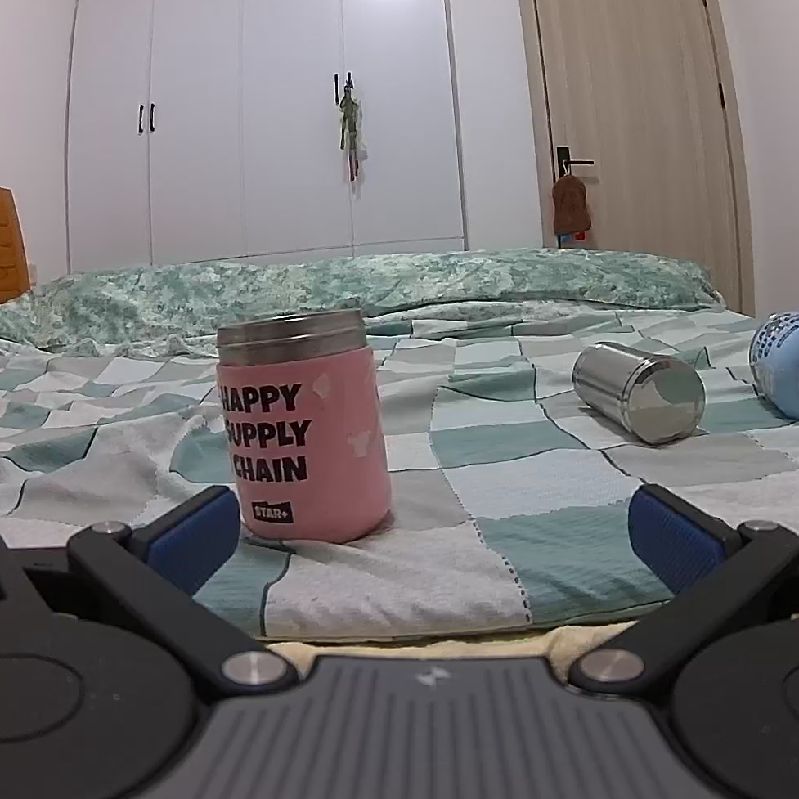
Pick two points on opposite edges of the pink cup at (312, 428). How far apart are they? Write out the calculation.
Physical span: about 7.7 cm
Edges: (229, 440), (380, 420)
Apparent span = sqrt((380 - 229)^2 + (440 - 420)^2) = 152 px
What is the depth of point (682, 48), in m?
2.28
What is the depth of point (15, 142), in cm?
190.2
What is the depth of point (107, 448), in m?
0.42
